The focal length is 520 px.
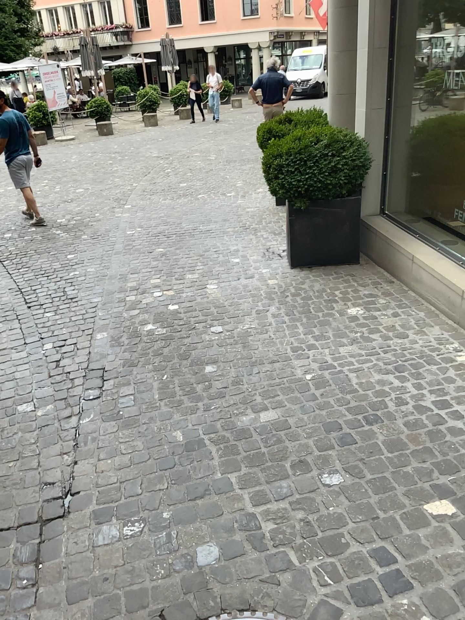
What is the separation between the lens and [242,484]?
7.12ft

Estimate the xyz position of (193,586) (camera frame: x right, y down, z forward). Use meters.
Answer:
(-0.13, 0.96, 1.75)

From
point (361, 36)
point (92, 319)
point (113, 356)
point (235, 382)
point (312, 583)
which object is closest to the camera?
point (312, 583)

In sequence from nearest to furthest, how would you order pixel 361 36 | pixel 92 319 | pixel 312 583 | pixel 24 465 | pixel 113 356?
pixel 312 583 → pixel 24 465 → pixel 113 356 → pixel 92 319 → pixel 361 36

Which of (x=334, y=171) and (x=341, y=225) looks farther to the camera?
(x=341, y=225)

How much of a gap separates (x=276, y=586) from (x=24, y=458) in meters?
1.37

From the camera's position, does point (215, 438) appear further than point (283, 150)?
No

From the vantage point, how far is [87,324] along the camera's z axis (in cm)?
385

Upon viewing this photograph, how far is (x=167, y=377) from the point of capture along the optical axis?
10.0ft

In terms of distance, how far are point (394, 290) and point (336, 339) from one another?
929 mm

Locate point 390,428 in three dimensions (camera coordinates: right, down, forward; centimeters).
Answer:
(74, 58, 240)

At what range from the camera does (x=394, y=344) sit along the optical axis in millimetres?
3135

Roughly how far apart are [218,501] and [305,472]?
15.3 inches

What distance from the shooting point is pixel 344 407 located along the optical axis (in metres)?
2.60

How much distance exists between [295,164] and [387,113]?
100 cm

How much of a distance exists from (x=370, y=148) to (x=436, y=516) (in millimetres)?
3366

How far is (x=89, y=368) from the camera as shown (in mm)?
3246

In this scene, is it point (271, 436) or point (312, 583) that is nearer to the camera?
point (312, 583)

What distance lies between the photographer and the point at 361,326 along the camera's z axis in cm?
338

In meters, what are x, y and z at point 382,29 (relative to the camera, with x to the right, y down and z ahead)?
(1.20, -2.18, 4.11)

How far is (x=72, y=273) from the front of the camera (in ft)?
16.0

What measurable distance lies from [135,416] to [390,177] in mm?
3216

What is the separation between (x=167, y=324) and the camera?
3732 mm
